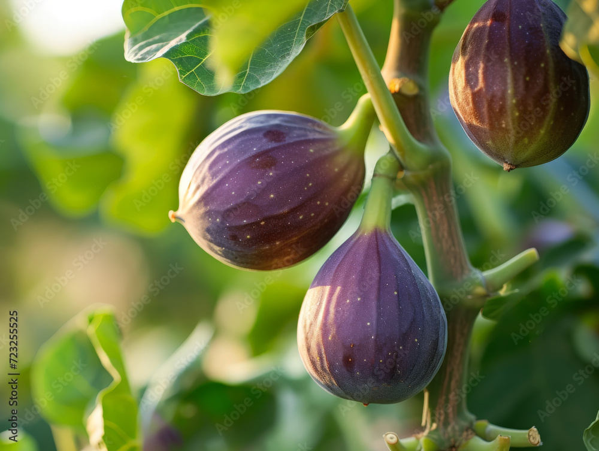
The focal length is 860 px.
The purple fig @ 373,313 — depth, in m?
0.248 m.
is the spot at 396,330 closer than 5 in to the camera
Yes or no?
No.
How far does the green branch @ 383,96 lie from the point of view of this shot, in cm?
26.6 cm.
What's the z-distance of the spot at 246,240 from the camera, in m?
0.272 m.
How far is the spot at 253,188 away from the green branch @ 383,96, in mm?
49 mm.
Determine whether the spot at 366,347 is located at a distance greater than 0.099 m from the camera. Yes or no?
Yes.
